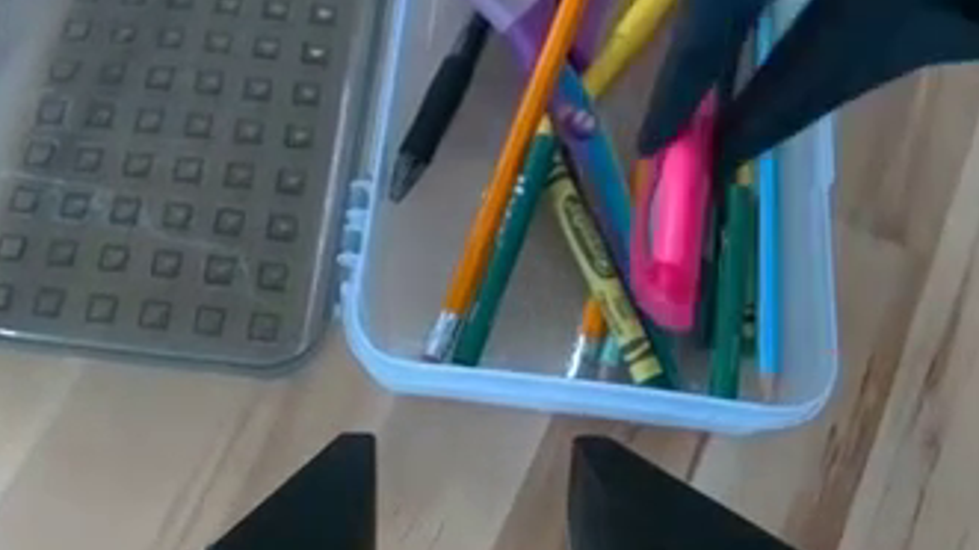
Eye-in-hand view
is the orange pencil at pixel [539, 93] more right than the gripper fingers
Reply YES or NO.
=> YES.
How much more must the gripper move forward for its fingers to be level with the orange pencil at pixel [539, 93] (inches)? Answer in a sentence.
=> In the pointing direction, the distance still to close between the jaws and the orange pencil at pixel [539, 93] is 8.2 in.
